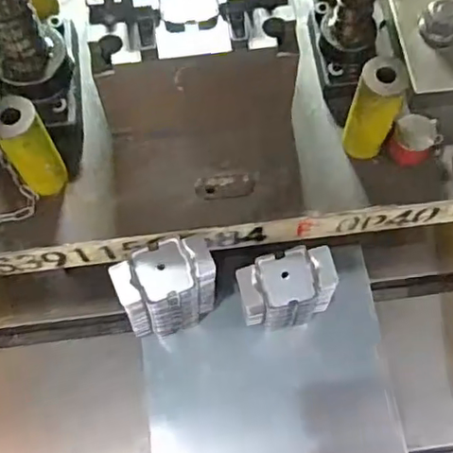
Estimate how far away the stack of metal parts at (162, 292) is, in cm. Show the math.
Endpoints: (121, 305), (216, 264)
Actual span: about 10.5 cm
Span in pixels = sqrt((216 - 121)^2 + (305 - 264)^2) = 103 px
Focal length: about 570 px
Distance = focal length * actual span / span in pixels = 570 * 10.5 / 103 = 58.1 cm
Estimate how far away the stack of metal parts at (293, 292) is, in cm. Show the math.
Endpoints: (236, 279), (338, 279)
Actual span: about 10.8 cm
Span in pixels = 338 - 236 = 102 px
Distance = focal length * actual span / span in pixels = 570 * 10.8 / 102 = 60.4 cm
